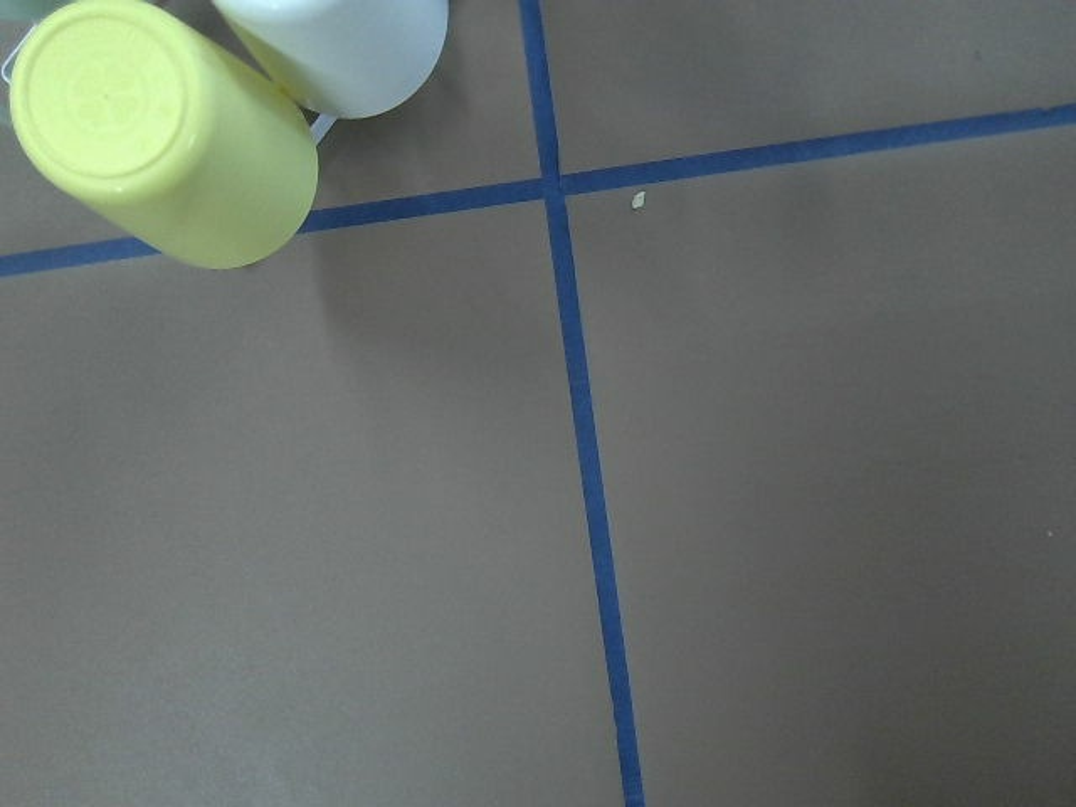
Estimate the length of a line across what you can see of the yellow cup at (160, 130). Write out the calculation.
Physical size ~ 9.9 cm
Endpoints: (25, 44), (301, 221)
Size in the image = sqrt((301 - 25)**2 + (221 - 44)**2) = 328 px
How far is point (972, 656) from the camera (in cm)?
38.5
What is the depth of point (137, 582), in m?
0.39
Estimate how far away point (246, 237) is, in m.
0.27
